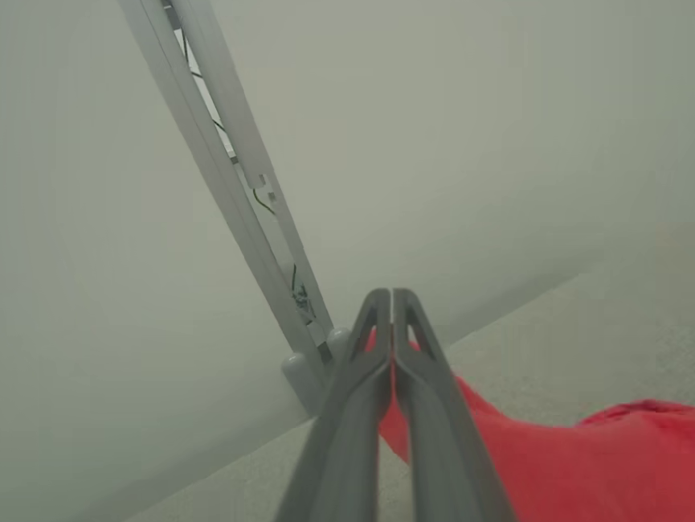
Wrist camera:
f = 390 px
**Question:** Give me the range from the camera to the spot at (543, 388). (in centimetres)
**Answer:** 28.2

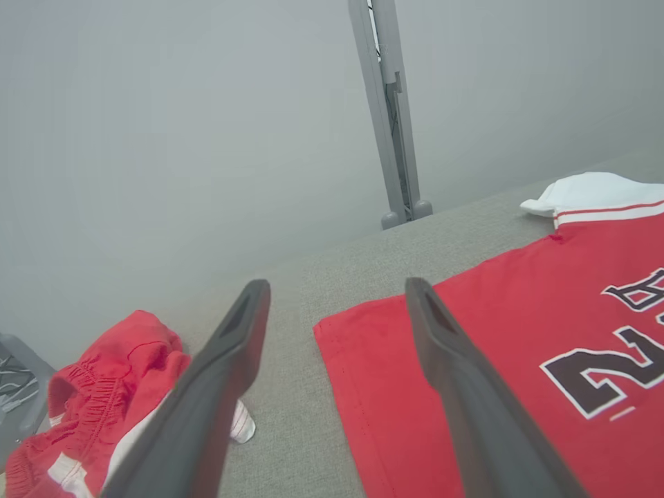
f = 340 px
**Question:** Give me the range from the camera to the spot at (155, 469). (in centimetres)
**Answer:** 5.4

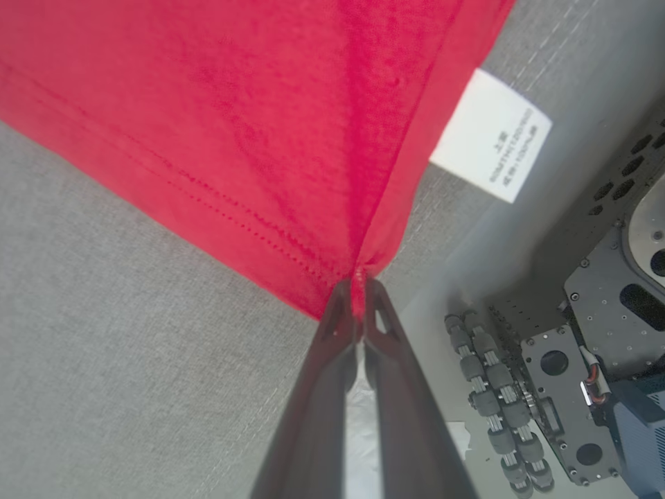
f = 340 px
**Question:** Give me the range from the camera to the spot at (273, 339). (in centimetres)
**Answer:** 13.9

